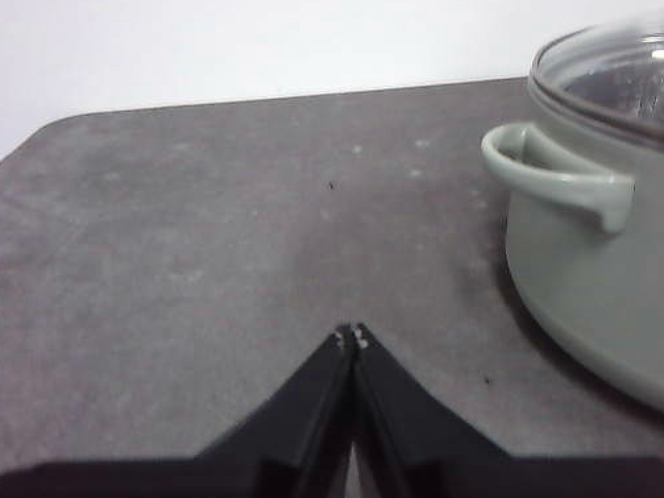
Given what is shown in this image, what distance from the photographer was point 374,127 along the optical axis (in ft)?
2.11

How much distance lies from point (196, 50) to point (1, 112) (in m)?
0.26

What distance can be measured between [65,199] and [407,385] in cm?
51.6

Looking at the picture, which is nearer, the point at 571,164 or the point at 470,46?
the point at 571,164

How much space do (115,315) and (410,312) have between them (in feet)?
0.61

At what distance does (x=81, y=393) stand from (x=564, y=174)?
26.5 centimetres

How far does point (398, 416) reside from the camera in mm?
90

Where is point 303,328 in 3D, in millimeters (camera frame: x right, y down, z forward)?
(-17, 47, 356)

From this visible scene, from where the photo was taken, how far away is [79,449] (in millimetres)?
294

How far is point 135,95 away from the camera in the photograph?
30.13 inches

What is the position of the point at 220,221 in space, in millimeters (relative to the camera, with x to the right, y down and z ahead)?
(-89, -22, 481)

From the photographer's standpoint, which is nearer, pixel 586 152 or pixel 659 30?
pixel 586 152

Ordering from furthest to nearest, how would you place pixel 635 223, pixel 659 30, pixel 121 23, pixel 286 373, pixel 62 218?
pixel 121 23 → pixel 62 218 → pixel 659 30 → pixel 286 373 → pixel 635 223

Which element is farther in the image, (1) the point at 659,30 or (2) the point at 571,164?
(1) the point at 659,30

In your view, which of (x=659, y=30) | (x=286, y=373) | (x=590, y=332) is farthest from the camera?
(x=659, y=30)

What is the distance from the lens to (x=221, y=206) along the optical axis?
0.51 meters

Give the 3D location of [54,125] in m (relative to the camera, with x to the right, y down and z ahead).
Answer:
(-0.341, -0.152, 0.747)

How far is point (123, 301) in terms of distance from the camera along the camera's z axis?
0.40 metres

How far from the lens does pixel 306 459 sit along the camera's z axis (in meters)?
0.08

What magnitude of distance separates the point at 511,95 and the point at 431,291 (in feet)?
1.34

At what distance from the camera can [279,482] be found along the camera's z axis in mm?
65

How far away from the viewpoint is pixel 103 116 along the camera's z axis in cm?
76.2

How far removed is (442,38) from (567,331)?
54.8 cm
